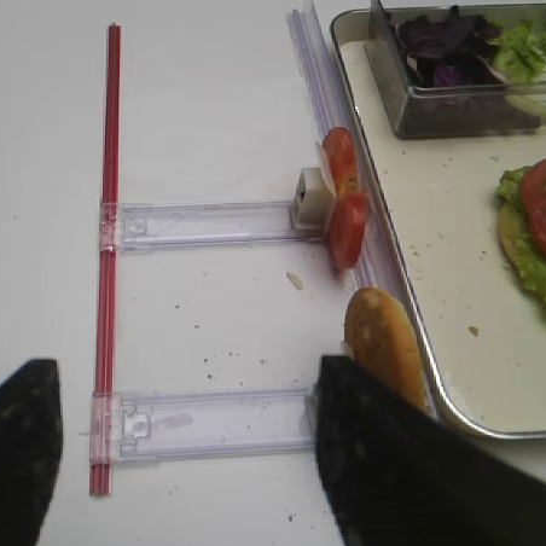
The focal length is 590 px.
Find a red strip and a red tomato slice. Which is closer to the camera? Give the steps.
Red strip: at (108, 260), depth: about 39.4 cm
Red tomato slice: at (349, 216), depth: about 34.8 cm
Comparison: 34.8 < 39.4
Answer: red tomato slice
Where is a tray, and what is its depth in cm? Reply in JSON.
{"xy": [497, 359], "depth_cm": 35.2}
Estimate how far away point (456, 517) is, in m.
0.065
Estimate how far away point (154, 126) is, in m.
0.464
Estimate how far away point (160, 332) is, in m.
0.365
